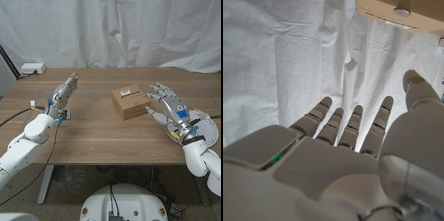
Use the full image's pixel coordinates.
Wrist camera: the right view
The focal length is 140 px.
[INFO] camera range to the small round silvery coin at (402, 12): 6.8 in
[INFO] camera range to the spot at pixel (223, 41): 22.6 in
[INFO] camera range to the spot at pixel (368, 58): 27.4 in
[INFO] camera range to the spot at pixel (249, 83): 25.4 in
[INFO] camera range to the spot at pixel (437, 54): 30.0 in
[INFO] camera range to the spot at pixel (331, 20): 23.3 in
